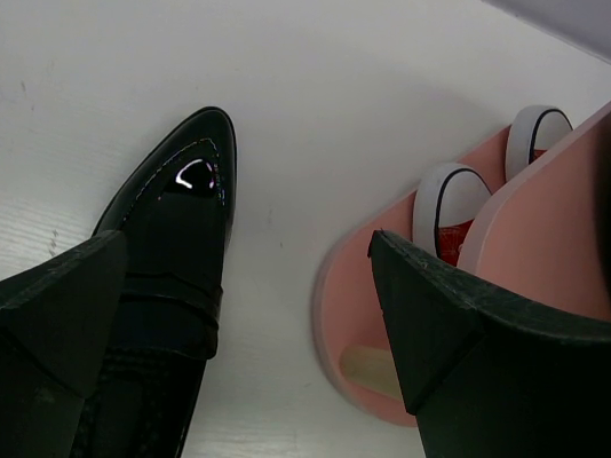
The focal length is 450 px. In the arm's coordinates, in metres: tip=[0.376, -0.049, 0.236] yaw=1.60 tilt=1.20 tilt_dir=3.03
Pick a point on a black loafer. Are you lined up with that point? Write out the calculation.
Black loafer: at (172, 211)
Spot straight below the gripper: (178, 278)
Gap right in the picture ~ -0.005 m
Gap up in the picture ~ 0.047 m
Picture right, in the arm's axes = (cos(yaw), sin(yaw)) = (cos(1.60), sin(1.60)) = (-0.029, 1.000)
Picture up, in the arm's axes = (-sin(yaw), cos(yaw)) = (-1.000, -0.029)
Move = gap right * picture right + gap up * picture up = -0.005 * (-0.029, 1.000) + 0.047 * (-1.000, -0.029) = (-0.047, -0.006) m
Goal = tip + move = (0.376, -0.049) + (-0.047, -0.006) = (0.329, -0.055) m
Length of the move = sqrt((-0.047)**2 + (-0.006)**2) = 0.047 m
Lined up (within 0.02 m)? 0.047 >= 0.02, so no
